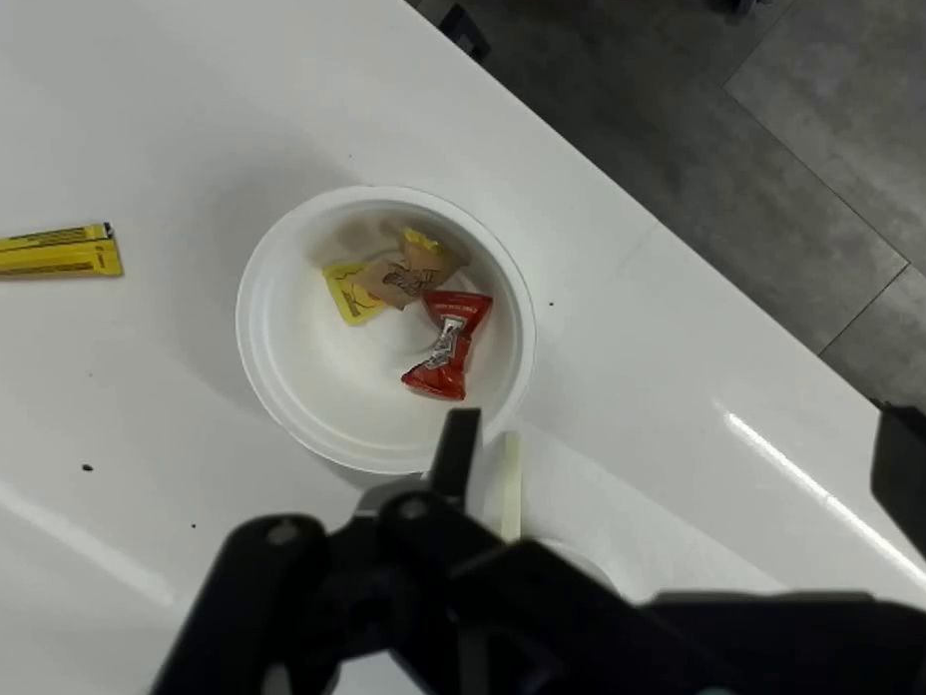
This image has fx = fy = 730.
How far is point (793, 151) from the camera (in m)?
1.299
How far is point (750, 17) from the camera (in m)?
1.237
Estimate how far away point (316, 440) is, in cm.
41.2
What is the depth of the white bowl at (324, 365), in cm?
39.4
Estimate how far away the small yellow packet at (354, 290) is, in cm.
41.9
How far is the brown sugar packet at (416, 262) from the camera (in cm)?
41.3
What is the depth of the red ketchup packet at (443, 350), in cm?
43.7
